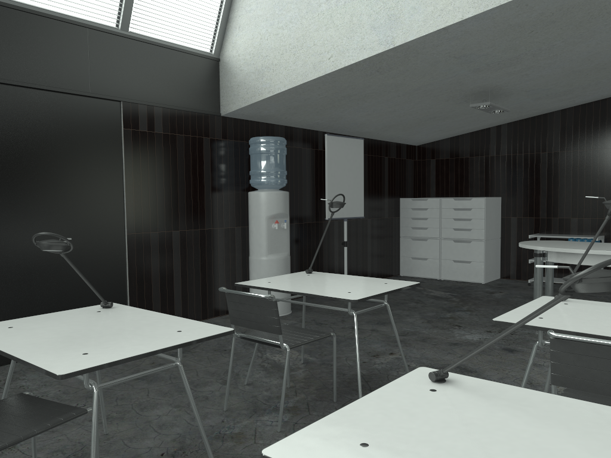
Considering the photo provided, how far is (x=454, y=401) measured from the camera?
133cm

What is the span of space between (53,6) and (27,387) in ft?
8.98

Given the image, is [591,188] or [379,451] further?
[591,188]

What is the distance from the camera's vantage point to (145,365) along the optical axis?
3.75m

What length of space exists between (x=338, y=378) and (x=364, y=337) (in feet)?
3.40

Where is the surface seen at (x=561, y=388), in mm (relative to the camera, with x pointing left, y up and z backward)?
(-1556, -971, -3219)

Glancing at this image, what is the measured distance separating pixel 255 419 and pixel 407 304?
129 inches

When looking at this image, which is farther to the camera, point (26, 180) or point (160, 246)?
point (160, 246)

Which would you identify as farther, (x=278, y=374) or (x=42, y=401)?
(x=278, y=374)

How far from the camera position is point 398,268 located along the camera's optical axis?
7966 mm

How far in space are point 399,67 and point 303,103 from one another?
1.08 m

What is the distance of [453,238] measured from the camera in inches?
293

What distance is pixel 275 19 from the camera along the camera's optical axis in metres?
4.73

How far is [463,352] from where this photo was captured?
13.1ft

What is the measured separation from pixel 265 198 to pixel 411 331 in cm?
185

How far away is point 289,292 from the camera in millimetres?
2935

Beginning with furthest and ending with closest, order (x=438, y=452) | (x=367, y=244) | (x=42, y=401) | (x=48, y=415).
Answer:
(x=367, y=244)
(x=42, y=401)
(x=48, y=415)
(x=438, y=452)

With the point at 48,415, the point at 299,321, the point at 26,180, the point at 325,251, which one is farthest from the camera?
the point at 325,251

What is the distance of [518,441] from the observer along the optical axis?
1.11 m

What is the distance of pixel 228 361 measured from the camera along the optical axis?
3.81m

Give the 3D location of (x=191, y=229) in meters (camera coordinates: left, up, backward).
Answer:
(1.06, 0.00, -4.95)

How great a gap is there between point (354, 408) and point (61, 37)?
3.84m

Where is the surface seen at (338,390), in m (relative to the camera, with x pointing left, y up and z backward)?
(-0.20, -0.99, -3.22)
